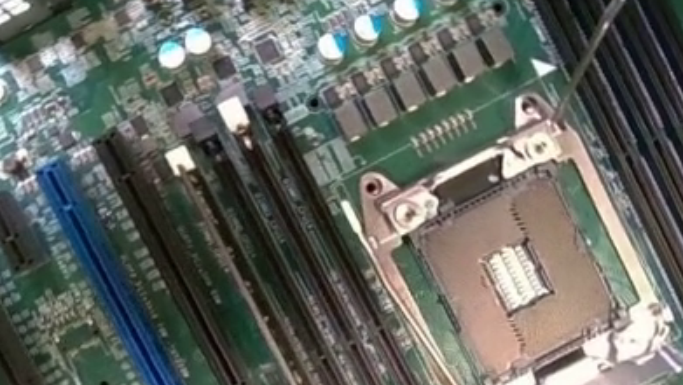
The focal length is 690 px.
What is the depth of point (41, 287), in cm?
22.4
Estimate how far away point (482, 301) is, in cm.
22.1
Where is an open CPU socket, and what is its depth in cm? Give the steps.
Location: (516, 277)
Edge pixels: (409, 330), (623, 222)
Span in the image = √((623 - 409)² + (330 - 222)²) = 240 px
Actual span ≈ 7.8 cm
Depth = focal length · actual span / span in the image = 690 · 7.8 / 240 = 22.4 cm
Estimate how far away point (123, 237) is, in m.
0.223
